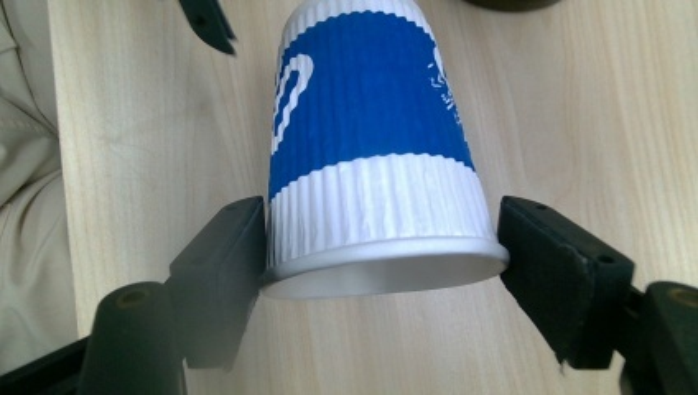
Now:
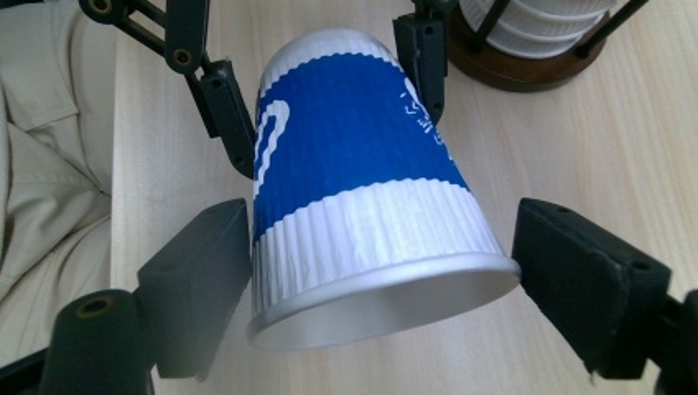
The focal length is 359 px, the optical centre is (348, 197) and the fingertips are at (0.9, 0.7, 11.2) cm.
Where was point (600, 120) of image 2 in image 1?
[592, 42]
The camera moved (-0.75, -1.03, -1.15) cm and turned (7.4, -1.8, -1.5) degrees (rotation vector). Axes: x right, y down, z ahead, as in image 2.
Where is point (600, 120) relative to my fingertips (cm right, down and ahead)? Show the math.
In image 1: (592, 42)
Lens distortion: small
Corrected for the turn = (592, 42) rotated by (-7.4, 1.8, 1.5) degrees = (601, 98)
Shift in y = 98 - 120 = -22 px
Pixels from centre = 98 - 197 = -99 px
Depth = (focal length × move down - pixels from centre × move ahead) / shift = (359 × (-1.03) - (-99) × (-1.15)) / (-22) = (-369.77 - 113.85) / (-22) = -483.62 / (-22) = 22.0 cm
Right of the camera ≈ 15.6 cm
Down from the camera ≈ -4.7 cm
From the fingertips = (right, down, depth) - fingertips = (15.6, -4.7, 22.0) - (0.9, 0.7, 11.2) = (14.7, -5.4, 10.8) cm
Between the fingers? no
